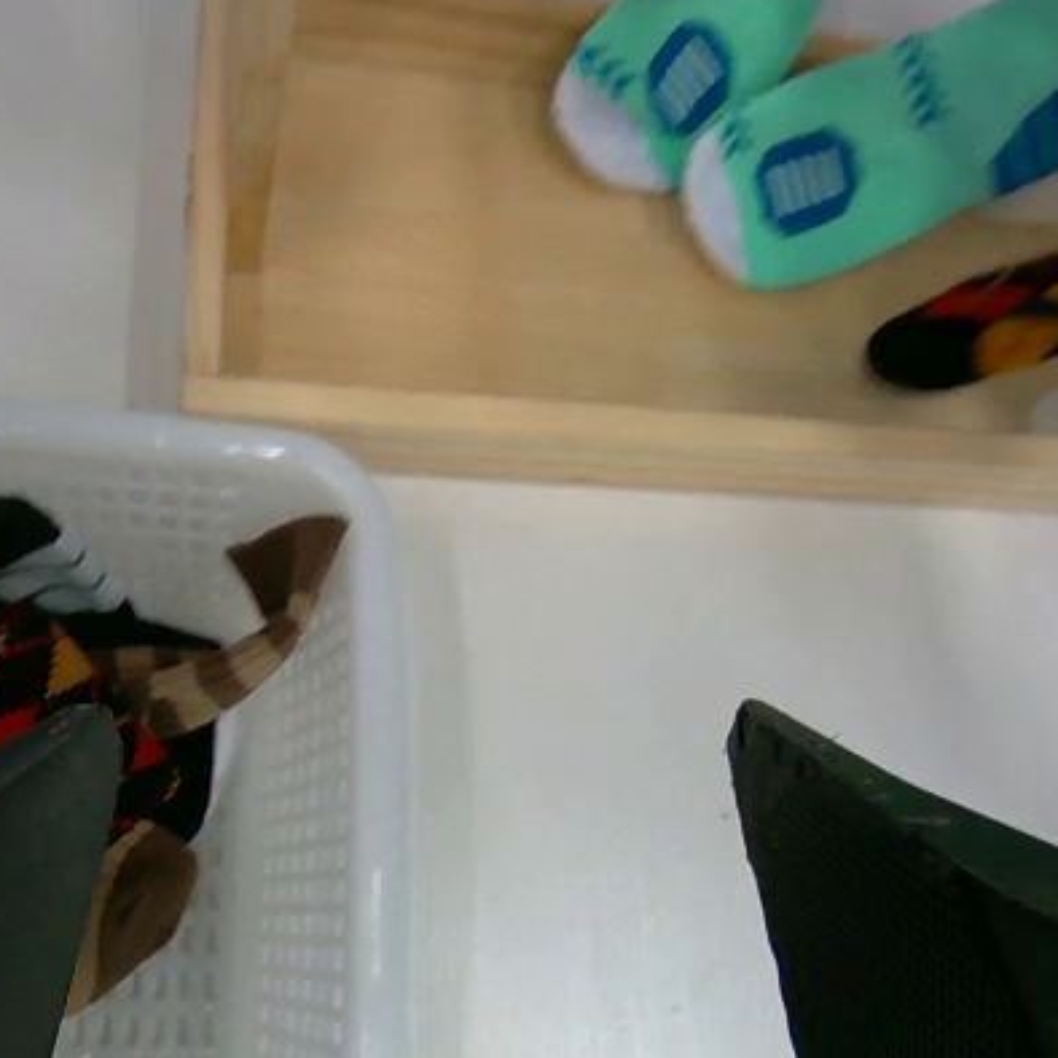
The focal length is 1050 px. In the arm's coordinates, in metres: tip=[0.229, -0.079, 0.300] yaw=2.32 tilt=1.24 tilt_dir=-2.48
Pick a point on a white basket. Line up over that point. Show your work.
White basket: at (342, 839)
Where the gripper would land: (264, 886)
Error right in the image ≈ 0.018 m
Error up in the image ≈ 0.009 m
Image right, in the arm's axes = (cos(yaw), sin(yaw)) = (cos(2.32), sin(2.32)) = (-0.681, 0.732)
Image up, in the arm's axes = (-sin(yaw), cos(yaw)) = (-0.732, -0.681)
Move = error right × image right + error up × image up = 0.018 × (-0.681, 0.732) + 0.009 × (-0.732, -0.681) = (-0.019, 0.007) m
Goal = tip + move = (0.229, -0.079) + (-0.019, 0.007) = (0.210, -0.072) m
Length of the move = √((-0.019)² + 0.007²) = 0.02025 m
Lined up before moving (within 0.02 m)? 0.02025 ≥ 0.02, so no
